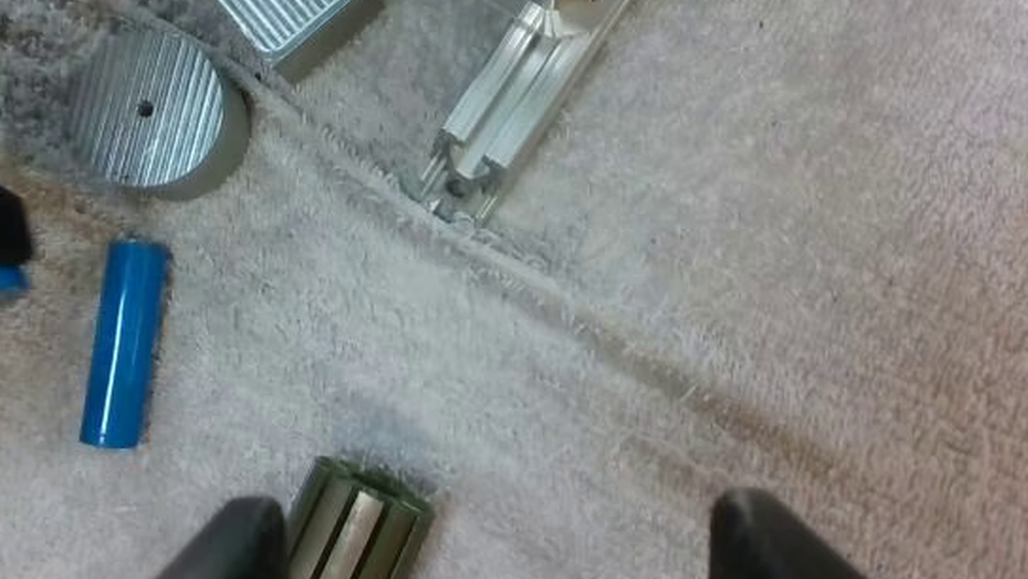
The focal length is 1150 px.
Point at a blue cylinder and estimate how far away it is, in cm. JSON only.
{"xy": [127, 322], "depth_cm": 35.5}
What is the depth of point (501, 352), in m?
0.357
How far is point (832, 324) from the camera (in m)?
0.347
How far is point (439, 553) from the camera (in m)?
0.354
